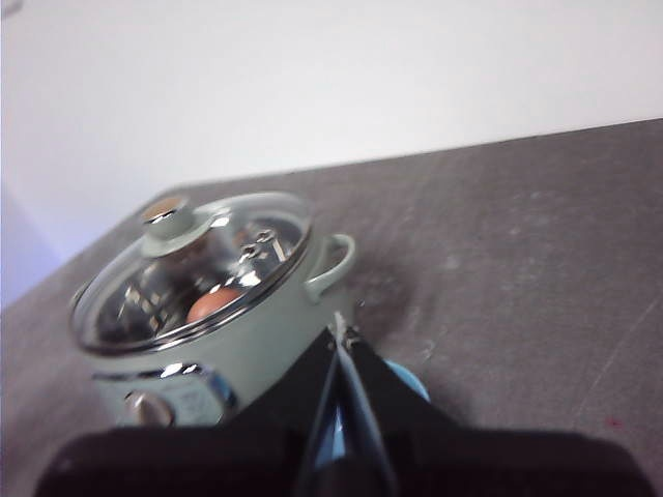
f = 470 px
**Identify the direction, left or right, in which the egg must move to be horizontally centred in the picture.**
right

**Horizontal centring check: should the lid move left or right, with the camera held still?**
right

